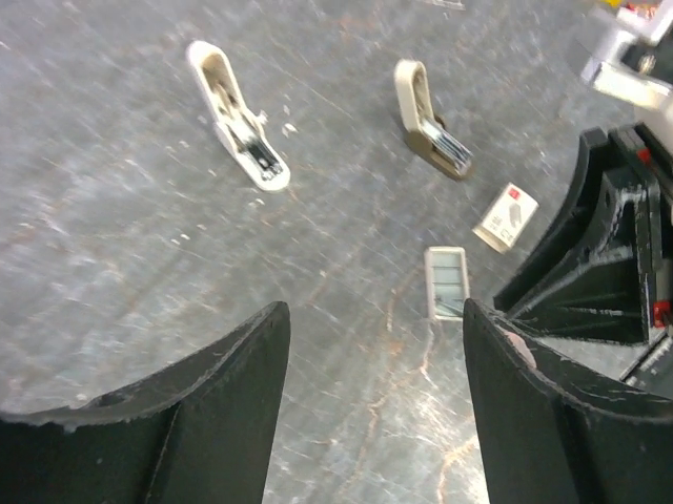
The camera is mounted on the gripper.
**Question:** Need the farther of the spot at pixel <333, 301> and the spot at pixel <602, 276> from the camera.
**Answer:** the spot at pixel <333, 301>

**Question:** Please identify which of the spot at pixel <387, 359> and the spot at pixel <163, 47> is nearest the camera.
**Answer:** the spot at pixel <387, 359>

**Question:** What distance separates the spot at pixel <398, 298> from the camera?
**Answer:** 349 millimeters

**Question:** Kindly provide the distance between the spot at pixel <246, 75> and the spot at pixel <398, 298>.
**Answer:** 228 millimeters

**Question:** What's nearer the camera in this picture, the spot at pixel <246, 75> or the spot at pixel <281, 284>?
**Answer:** the spot at pixel <281, 284>

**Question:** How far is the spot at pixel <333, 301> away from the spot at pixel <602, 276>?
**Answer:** 186 millimeters

